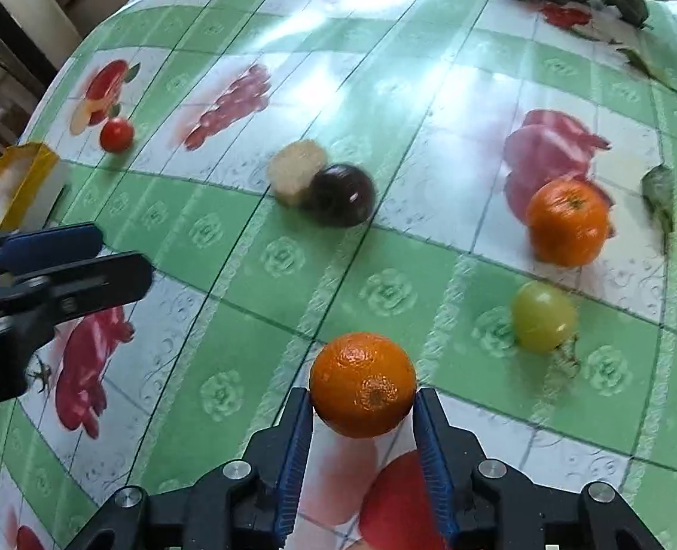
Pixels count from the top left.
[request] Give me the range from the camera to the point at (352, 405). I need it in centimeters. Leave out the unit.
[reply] 10.7
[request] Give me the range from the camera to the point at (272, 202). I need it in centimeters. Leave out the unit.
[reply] 18.6
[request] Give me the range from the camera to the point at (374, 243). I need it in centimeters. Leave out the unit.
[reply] 16.3
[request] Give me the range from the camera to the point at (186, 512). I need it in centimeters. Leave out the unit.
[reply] 6.0
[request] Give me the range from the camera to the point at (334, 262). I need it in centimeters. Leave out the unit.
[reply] 16.4
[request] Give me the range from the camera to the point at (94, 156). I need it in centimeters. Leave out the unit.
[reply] 27.5
